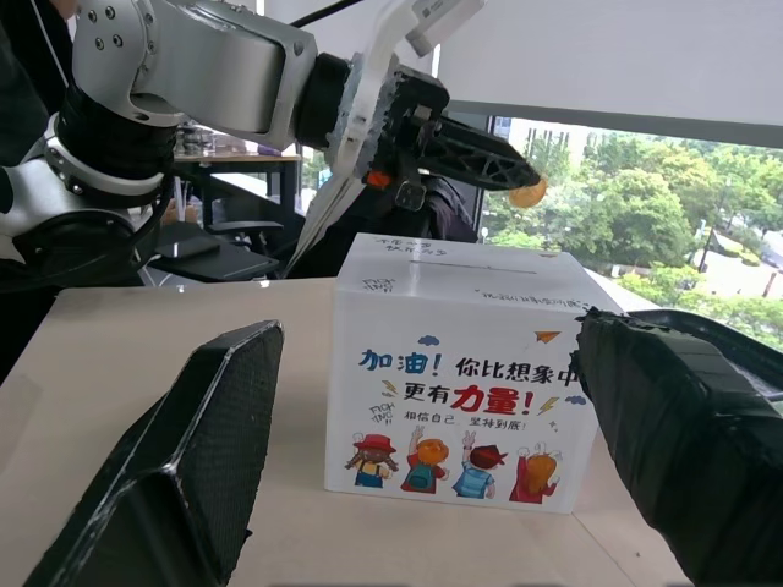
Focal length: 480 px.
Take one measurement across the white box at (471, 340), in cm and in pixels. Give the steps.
Real size ≈ 18.0 cm
Edges: (455, 503), (482, 244)
Size in pixels = √((482 − 455)² + (503 − 244)²) = 260 px
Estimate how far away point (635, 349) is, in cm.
7.9
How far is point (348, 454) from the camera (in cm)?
29.6
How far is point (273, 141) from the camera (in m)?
0.249
